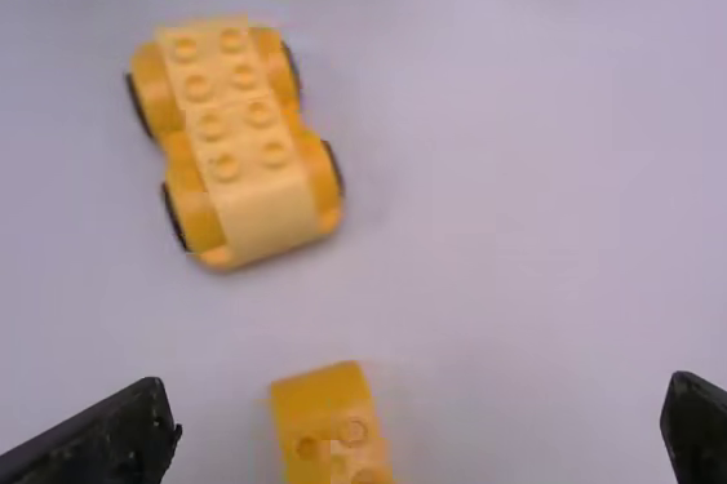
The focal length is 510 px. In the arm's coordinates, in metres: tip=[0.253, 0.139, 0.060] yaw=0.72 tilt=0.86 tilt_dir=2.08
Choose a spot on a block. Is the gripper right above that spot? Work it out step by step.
Block: at (333, 445)
Where the gripper would land: (366, 412)
Gap right in the image ≈ -0.010 m
Gap up in the image ≈ -0.010 m
Image right, in the arm's axes = (cos(yaw), sin(yaw)) = (cos(0.72), sin(0.72)) = (0.752, 0.659)
Image up, in the arm's axes = (-sin(yaw), cos(yaw)) = (-0.659, 0.752)
Move = gap right × image right + gap up × image up = -0.010 × (0.752, 0.659) + (-0.010) × (-0.659, 0.752) = (-0.001, -0.014) m
Goal = tip + move = (0.253, 0.139) + (-0.001, -0.014) = (0.252, 0.125) m
Distance to move = √((-0.001)² + (-0.014)²) = 0.014 m
Lined up (within 0.02 m)? 0.014 < 0.02, so yes
